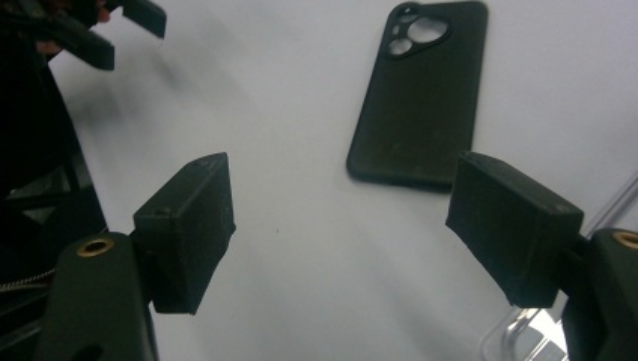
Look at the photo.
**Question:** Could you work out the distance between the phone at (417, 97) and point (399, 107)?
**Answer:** It comes to 0.6 inches.

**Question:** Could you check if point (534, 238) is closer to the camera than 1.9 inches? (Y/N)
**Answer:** N

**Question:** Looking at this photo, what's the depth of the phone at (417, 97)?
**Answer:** Its depth is about 9.0 inches.

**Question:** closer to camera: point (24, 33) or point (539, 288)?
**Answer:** Going with point (539, 288).

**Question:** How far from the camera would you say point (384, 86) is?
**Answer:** About 9.5 inches from the camera.

